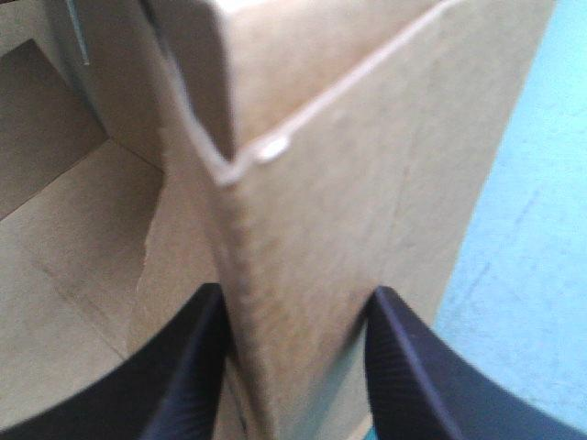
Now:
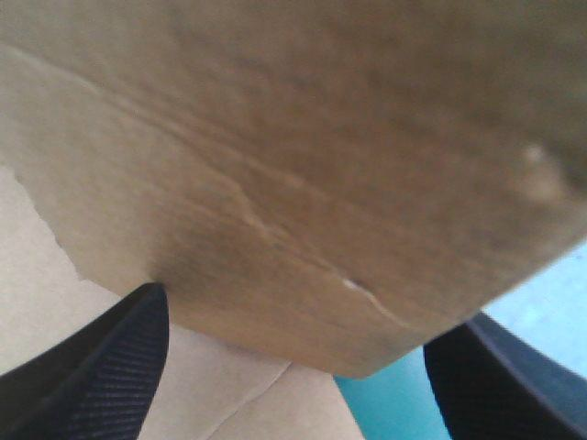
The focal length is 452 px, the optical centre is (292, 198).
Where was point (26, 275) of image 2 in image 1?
out of view
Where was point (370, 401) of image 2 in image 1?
out of view
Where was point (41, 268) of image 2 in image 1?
out of view
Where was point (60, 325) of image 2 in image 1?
out of view
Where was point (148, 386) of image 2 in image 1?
on the gripper
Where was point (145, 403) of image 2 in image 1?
on the gripper
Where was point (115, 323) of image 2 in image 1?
on the gripper
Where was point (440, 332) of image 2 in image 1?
on the gripper
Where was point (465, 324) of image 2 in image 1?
on the gripper
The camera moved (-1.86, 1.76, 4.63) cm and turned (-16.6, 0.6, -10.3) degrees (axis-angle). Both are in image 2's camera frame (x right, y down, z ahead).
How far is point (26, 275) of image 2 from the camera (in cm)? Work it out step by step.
In image 1: out of view, so can't triangulate
Depth ≈ 18.7 cm
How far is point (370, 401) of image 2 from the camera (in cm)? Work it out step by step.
In image 1: out of view, so can't triangulate
Depth ≈ 16.1 cm
